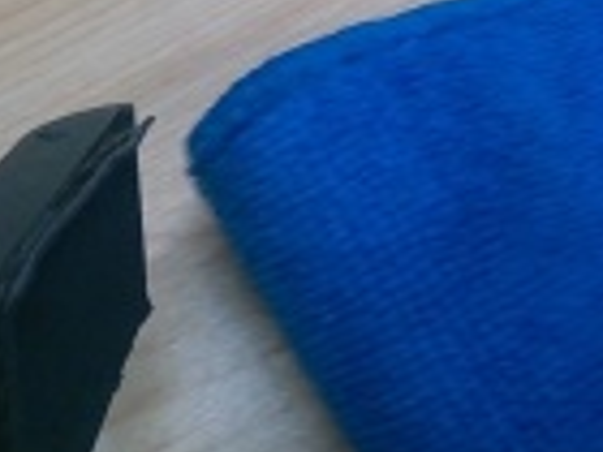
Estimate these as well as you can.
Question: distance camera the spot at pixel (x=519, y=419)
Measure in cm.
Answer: The spot at pixel (x=519, y=419) appears at a camera distance of 9.5 centimetres.

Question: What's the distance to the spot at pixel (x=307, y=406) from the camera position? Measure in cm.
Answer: The spot at pixel (x=307, y=406) lies at roughly 12.6 centimetres from the camera.

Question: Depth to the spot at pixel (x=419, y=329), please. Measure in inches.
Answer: In this image, the depth of the spot at pixel (x=419, y=329) is roughly 4.4 inches.

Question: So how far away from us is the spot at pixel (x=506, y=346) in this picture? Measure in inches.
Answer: Seen from the camera, the spot at pixel (x=506, y=346) lies at a depth of 4.0 inches.

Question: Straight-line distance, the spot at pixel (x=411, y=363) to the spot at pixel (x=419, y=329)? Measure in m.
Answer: A string stretched from the spot at pixel (x=411, y=363) to the spot at pixel (x=419, y=329) would measure 0.004 metres.

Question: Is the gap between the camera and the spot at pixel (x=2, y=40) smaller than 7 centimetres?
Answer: Nope.

